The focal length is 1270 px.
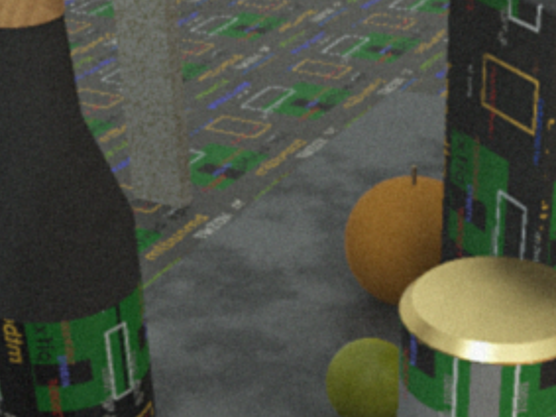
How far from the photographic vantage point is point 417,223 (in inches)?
24.33

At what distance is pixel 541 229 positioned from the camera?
49.4cm

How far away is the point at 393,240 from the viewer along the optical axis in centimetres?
61.8

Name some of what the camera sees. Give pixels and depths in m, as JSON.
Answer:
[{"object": "bottle", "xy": [57, 280], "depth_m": 0.427}]

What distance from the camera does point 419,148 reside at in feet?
2.730

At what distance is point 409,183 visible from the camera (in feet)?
2.091

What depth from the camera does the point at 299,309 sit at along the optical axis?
0.657 m
